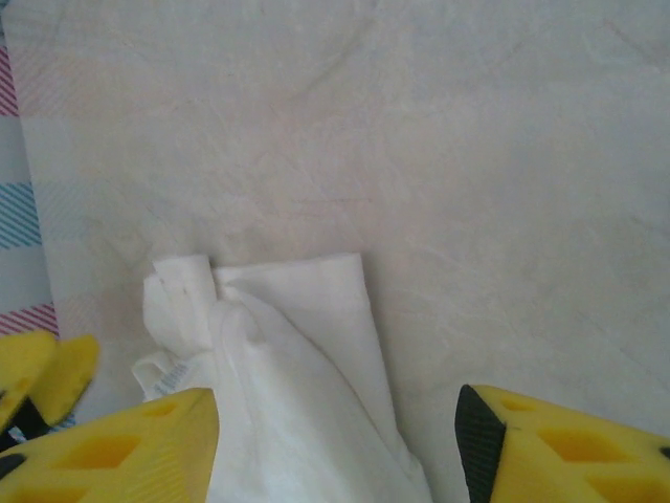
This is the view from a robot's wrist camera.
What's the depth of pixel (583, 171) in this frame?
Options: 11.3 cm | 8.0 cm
11.3 cm
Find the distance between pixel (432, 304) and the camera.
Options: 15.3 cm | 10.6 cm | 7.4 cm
15.3 cm
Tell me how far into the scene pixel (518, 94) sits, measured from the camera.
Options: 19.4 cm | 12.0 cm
12.0 cm
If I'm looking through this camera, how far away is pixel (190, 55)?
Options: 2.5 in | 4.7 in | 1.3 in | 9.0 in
9.0 in
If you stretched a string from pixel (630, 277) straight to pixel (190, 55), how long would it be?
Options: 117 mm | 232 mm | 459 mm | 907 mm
232 mm
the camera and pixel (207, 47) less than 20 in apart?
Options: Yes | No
Yes
